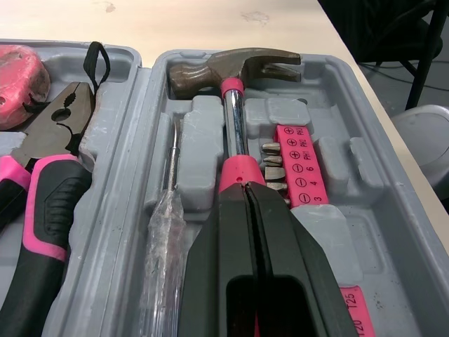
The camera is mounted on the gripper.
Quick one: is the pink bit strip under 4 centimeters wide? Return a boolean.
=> True
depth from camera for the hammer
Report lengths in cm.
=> 15.7
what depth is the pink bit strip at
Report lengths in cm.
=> 12.4
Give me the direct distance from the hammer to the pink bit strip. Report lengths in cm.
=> 7.2
